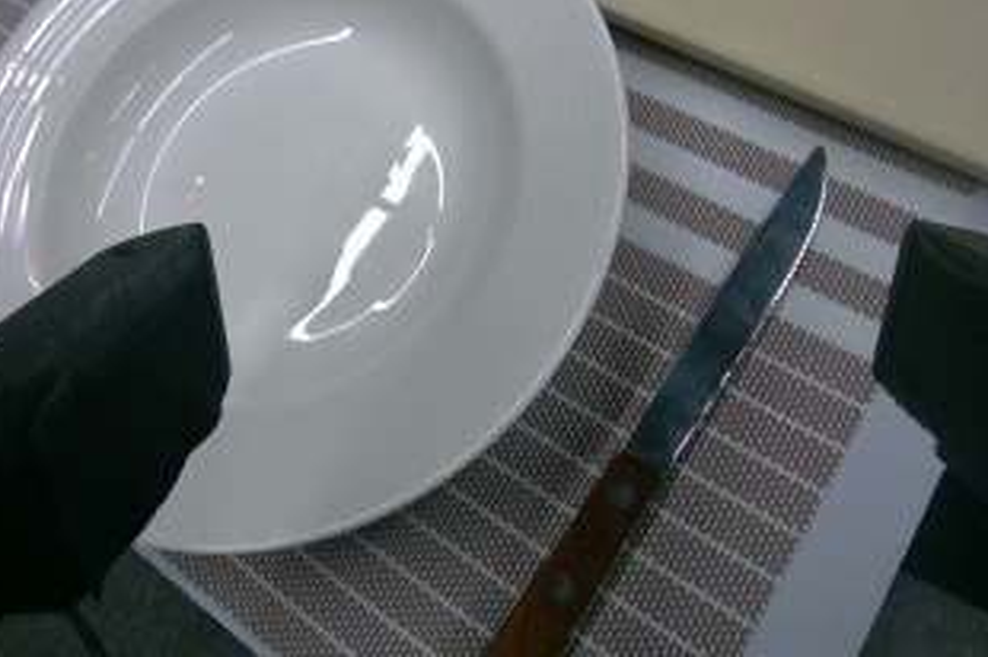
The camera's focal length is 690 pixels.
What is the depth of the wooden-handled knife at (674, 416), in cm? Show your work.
Actual size ~ 1.4 cm
Opposite edges: (653, 402), (698, 432)
Size in the image = sqrt((698 - 653)**2 + (432 - 402)**2) = 54 px
Distance from the camera = focal length * actual size / size in the image = 690 * 1.4 / 54 = 17.9 cm
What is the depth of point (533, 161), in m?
0.193
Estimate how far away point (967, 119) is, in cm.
19.8
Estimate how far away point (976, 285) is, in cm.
7.6
